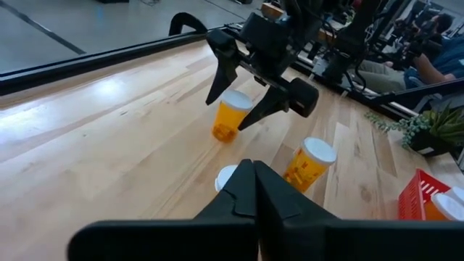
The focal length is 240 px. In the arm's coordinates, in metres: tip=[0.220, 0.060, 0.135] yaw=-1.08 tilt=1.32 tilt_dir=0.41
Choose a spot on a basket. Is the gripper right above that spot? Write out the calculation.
Basket: at (417, 185)
Going straight down, the gripper lands: below the picture
Gap right in the picture ≈ 0.296 m
Gap up in the picture ≈ 0.151 m
Picture right, in the arm's axes = (cos(yaw), sin(yaw)) = (cos(-1.08), sin(-1.08)) = (0.471, -0.882)
Picture up, in the arm's axes = (-sin(yaw), cos(yaw)) = (0.882, 0.471)
Move = gap right * picture right + gap up * picture up = 0.296 * (0.471, -0.882) + 0.151 * (0.882, 0.471) = (0.273, -0.190) m
Target = tip + move = (0.220, 0.060) + (0.273, -0.190) = (0.493, -0.130) m
Length of the move = sqrt(0.273^2 + (-0.190)^2) = 0.333 m
Lined up (within 0.02 m)? 0.333 >= 0.02, so no
